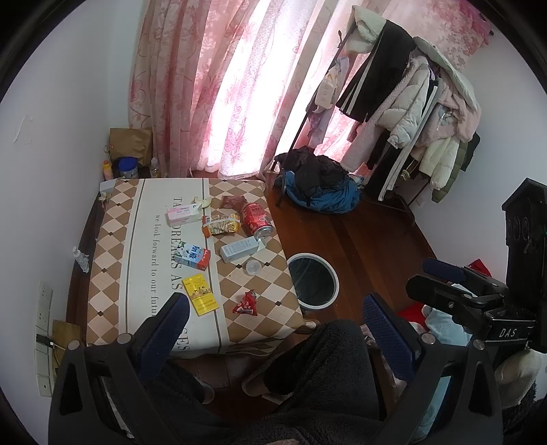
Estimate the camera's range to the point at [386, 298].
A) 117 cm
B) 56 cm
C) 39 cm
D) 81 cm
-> A
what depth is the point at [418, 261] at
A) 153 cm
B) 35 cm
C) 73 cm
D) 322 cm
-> A
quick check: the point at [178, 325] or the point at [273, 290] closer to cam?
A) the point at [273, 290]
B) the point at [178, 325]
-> B
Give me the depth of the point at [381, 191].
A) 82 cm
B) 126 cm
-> B
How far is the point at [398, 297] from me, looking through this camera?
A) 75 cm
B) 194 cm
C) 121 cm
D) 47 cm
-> C
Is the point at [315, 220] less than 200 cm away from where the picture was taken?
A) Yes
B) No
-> A
